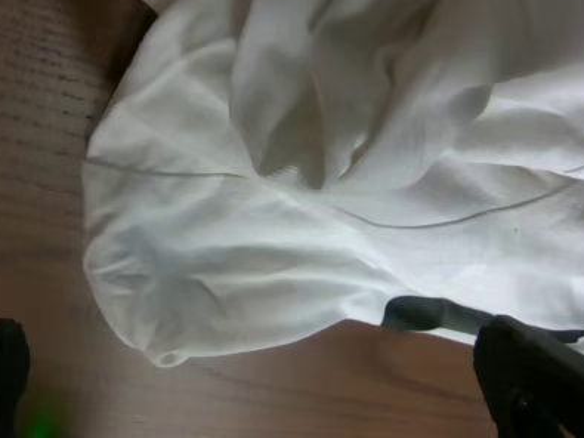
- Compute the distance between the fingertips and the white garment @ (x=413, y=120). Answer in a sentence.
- The gap is 0.053 m.
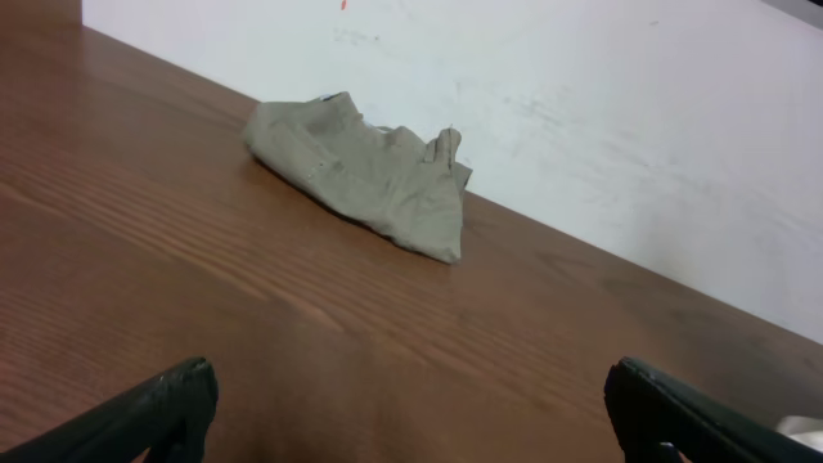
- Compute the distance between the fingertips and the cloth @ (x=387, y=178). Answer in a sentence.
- The gap is 0.381 m.
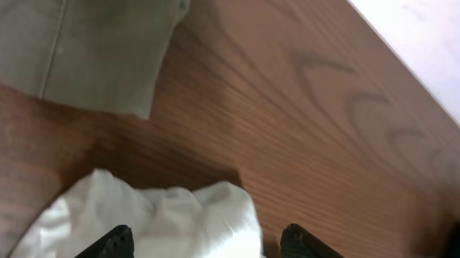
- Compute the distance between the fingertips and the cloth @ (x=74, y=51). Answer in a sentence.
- The gap is 0.110 m.
